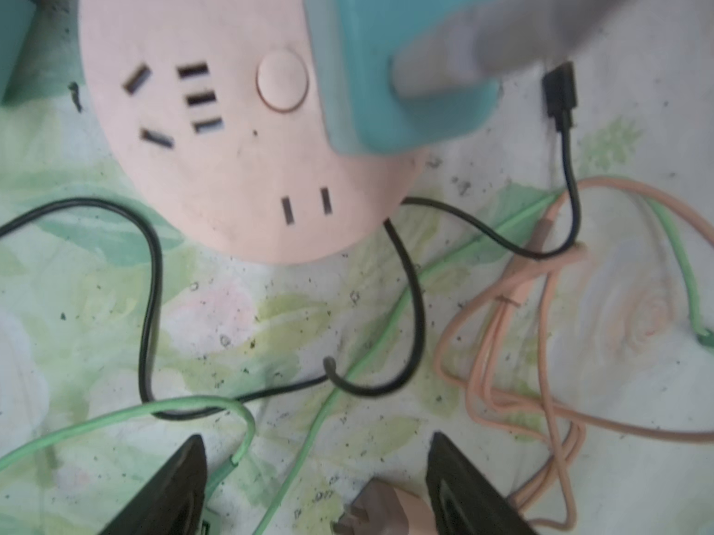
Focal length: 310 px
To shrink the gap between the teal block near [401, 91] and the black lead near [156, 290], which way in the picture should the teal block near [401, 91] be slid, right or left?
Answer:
Left
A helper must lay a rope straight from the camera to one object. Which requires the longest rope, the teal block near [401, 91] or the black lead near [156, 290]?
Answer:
The black lead
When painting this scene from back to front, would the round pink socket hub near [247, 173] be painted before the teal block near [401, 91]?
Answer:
Yes
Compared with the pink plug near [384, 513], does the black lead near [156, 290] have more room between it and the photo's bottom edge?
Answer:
Yes
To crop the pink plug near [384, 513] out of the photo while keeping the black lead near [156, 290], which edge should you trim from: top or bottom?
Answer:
Bottom
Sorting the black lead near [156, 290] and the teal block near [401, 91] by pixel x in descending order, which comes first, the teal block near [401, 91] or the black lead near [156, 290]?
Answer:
The teal block
